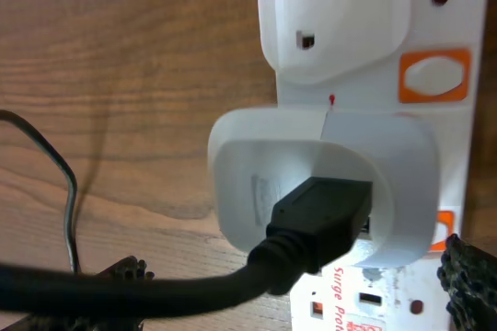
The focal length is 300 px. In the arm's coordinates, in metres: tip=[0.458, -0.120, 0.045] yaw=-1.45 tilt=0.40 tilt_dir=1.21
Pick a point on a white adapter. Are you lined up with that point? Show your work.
White adapter: pixel (277, 146)
Going straight down, the gripper lands at: (322, 208)
Gap right in the picture ≈ 0.001 m
Gap up in the picture ≈ 0.042 m
Picture right, in the arm's axes = (cos(yaw), sin(yaw)) = (cos(-1.45), sin(-1.45)) = (0.121, -0.993)
Picture up, in the arm's axes = (-sin(yaw), cos(yaw)) = (0.993, 0.121)
Move = gap right × picture right + gap up × picture up = 0.001 × (0.121, -0.993) + 0.042 × (0.993, 0.121) = (0.042, 0.004) m
New position = tip + move = (0.458, -0.120) + (0.042, 0.004) = (0.500, -0.116) m
Distance to move = √(0.042² + 0.004²) = 0.042 m
Lined up (within 0.02 m)? 0.042 ≥ 0.02, so no
